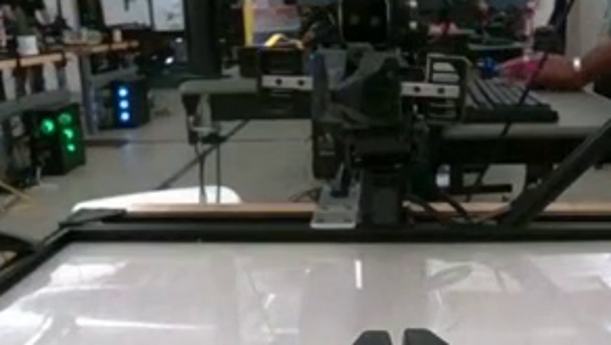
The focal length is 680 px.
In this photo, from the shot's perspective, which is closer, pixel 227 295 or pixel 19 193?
pixel 227 295

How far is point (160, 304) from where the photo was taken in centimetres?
60.6

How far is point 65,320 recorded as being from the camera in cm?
58.1

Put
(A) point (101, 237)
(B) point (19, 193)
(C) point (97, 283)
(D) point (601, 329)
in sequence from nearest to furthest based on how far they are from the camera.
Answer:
1. (D) point (601, 329)
2. (C) point (97, 283)
3. (A) point (101, 237)
4. (B) point (19, 193)

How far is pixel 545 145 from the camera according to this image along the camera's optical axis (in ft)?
3.489

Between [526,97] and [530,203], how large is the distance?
373 millimetres

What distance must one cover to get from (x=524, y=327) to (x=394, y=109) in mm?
209

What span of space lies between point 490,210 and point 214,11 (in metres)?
0.594

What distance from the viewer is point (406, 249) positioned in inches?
27.98

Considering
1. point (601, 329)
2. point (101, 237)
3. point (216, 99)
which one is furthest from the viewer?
point (216, 99)

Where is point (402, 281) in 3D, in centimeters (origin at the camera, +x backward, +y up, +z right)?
(-63.2, -10.3, 9.2)

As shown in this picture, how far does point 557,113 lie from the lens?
109.9 cm

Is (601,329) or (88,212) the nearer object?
(601,329)

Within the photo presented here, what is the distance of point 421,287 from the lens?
2.008 ft

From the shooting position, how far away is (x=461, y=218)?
78.2 cm

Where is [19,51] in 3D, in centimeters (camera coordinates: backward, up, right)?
(-441.6, 74.2, -177.1)

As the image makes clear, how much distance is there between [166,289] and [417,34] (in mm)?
329

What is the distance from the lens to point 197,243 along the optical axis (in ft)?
2.529

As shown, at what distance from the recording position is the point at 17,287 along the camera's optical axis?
66.5cm

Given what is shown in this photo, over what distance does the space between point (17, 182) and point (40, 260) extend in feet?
12.441

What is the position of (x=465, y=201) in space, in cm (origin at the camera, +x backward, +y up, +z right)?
(-88.5, -3.9, 21.1)

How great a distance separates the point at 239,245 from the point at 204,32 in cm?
51.1

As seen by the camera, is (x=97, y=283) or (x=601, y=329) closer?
(x=601, y=329)
